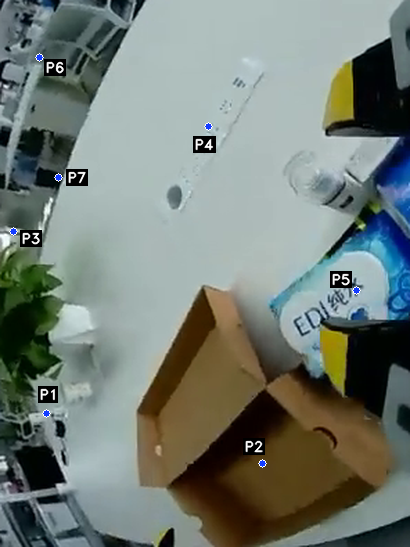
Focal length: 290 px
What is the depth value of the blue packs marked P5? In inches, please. about 8.3 inches
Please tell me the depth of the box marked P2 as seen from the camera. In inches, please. about 13.6 inches
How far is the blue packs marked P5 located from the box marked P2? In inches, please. about 11.4 inches
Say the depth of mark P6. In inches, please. about 69.9 inches
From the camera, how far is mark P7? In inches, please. about 137.9 inches
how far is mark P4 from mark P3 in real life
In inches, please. about 240.9 inches
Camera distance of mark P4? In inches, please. about 16.2 inches
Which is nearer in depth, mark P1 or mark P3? mark P1
